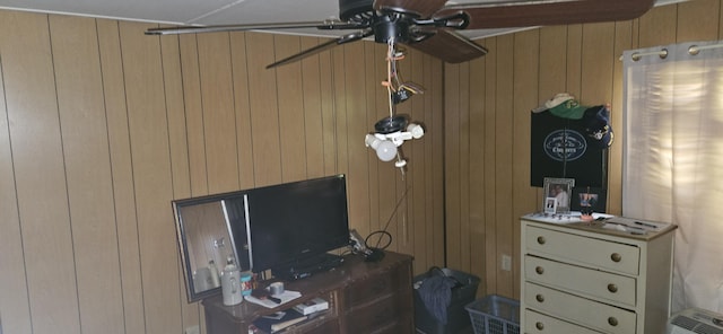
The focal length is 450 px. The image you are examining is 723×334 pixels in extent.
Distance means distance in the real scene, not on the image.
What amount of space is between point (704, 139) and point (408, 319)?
2.01 metres

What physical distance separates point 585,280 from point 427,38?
1.82m

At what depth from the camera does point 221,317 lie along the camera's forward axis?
2.29 metres

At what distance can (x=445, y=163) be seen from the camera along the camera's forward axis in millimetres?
3863

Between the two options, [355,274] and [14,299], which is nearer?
[14,299]

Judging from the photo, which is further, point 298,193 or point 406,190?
point 406,190

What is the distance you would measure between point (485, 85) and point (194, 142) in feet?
7.09

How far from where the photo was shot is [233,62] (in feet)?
8.66

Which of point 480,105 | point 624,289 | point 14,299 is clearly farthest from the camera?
point 480,105

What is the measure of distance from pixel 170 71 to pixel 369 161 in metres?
1.54

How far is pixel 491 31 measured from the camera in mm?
3182

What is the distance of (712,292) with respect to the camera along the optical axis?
2.42 meters

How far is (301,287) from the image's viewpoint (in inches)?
99.3

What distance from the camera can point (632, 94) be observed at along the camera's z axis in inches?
104

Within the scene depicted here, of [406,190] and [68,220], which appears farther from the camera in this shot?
[406,190]

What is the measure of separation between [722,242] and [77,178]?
3274 mm

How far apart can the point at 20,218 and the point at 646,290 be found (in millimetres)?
3067

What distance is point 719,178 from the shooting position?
2375mm

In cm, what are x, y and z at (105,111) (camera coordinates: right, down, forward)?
(-126, -28, 224)

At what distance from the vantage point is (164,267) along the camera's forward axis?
2.47 meters

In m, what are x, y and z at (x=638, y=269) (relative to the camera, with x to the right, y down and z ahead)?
(1.44, 0.53, 2.37)

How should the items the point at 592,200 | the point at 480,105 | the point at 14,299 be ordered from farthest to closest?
the point at 480,105 > the point at 592,200 > the point at 14,299

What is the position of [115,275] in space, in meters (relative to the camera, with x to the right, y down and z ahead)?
(-1.25, 0.56, 2.31)
